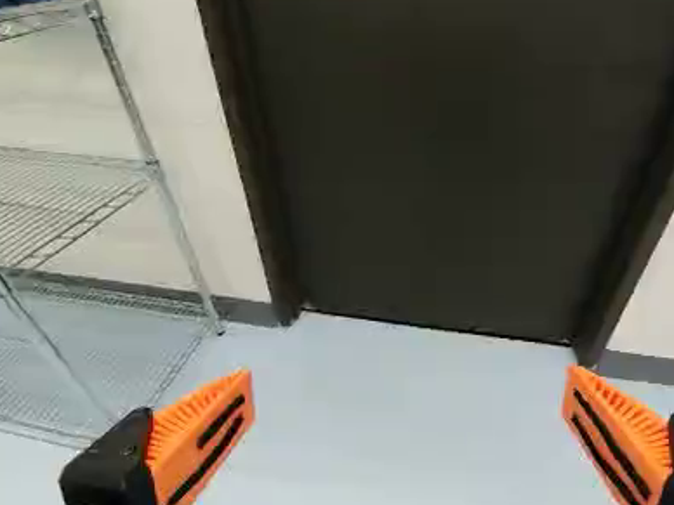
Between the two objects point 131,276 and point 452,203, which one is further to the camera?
point 131,276

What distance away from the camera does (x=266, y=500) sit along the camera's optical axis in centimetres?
89.9

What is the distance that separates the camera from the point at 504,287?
3.629ft

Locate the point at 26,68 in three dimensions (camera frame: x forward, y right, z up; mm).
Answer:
(1053, -679, 404)

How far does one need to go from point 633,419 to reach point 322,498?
91.6cm

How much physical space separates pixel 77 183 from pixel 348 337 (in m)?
0.83

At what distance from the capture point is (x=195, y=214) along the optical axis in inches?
47.47

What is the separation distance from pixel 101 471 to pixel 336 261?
1121 mm

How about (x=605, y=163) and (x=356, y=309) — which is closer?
(x=605, y=163)

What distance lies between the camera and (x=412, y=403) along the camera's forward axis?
1053 millimetres

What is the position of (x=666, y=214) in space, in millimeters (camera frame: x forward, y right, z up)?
(783, 685, 82)

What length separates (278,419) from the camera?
1056mm

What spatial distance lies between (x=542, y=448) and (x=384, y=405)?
0.41 meters

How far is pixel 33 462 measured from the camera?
1.03m

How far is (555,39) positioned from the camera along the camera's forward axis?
758mm

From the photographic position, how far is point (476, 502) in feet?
2.75

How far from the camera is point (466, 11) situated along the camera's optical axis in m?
0.78

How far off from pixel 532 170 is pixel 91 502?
38.39 inches

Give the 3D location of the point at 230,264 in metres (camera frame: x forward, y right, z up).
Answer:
(1.282, -0.308, -0.041)

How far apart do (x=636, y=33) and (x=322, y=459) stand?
1088 millimetres
